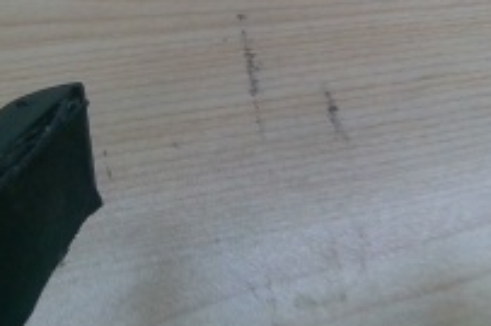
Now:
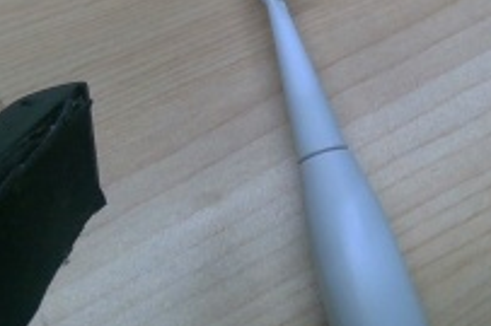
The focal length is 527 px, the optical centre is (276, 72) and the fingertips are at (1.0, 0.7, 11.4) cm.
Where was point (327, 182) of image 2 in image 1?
out of view
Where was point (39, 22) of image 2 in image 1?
[374, 15]
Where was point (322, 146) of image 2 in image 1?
out of view
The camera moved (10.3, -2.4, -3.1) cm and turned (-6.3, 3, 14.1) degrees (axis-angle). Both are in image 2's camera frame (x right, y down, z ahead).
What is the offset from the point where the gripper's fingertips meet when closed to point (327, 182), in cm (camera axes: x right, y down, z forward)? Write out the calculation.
Same point in image 1: out of view, so can't triangulate
Depth by eye ≈ 15.0 cm
Right of the camera = (x - centre x) * depth / focal length = (327 - 276) * 15.0 / 527 = 1.5 cm
Down from the camera = (y - centre y) * depth / focal length = (182 - 72) * 15.0 / 527 = 3.1 cm
From the fingertips = (right, down, depth) - fingertips = (1.5, 3.1, 15.0) - (1.0, 0.7, 11.4) = (0.5, 2.4, 3.6) cm
Would closing now pinch that exact spot? no
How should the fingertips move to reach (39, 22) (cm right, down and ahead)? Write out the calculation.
Same point in image 1: (374, 15)
Lens distortion: small
Corrected for the turn = (374, 15) rotated by (6.3, -3, -14.1) degrees = (323, -63)
Shift in x = 323 - 39 = 284 px
Pixels from centre = 323 - 276 = 47 px
Depth = (focal length * move right - pixels from centre * move ahead) / shift = (527 * 10.3 - 47 * (-3.1)) / 284 = (5428.1 - (-145.7)) / 284 = 5573.8 / 284 = 19.6 cm
Right of the camera = (x - centre x) * depth / focal length = (39 - 276) * 19.6 / 527 = -8.8 cm
Down from the camera = (y - centre y) * depth / focal length = (22 - 72) * 19.6 / 527 = -1.9 cm
From the fingertips = (right, down, depth) - fingertips = (-8.8, -1.9, 19.6) - (1.0, 0.7, 11.4) = (-9.8, -2.6, 8.2) cm
Would closing now pinch that exact spot? no
